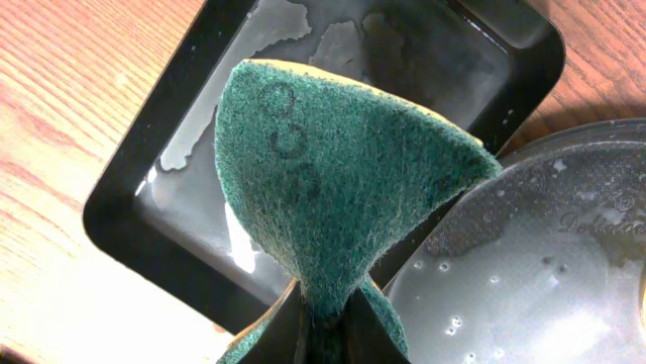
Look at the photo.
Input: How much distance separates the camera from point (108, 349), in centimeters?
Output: 26.9 centimeters
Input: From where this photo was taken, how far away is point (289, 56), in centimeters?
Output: 22.2 centimeters
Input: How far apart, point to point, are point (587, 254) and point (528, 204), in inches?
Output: 2.5 inches
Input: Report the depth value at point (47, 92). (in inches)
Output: 9.0 inches
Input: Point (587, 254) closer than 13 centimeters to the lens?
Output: no
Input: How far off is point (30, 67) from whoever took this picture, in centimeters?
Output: 22.6 centimeters
